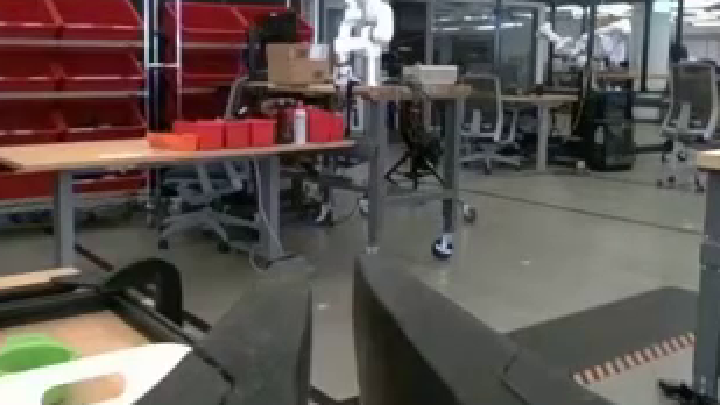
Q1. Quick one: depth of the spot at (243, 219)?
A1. 429.2 cm

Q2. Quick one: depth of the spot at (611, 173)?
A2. 666.6 cm

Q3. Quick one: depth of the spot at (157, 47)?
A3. 447.8 cm

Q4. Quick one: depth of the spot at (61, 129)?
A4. 397.7 cm

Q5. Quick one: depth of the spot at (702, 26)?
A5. 602.9 cm

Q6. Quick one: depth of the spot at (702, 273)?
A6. 232.3 cm

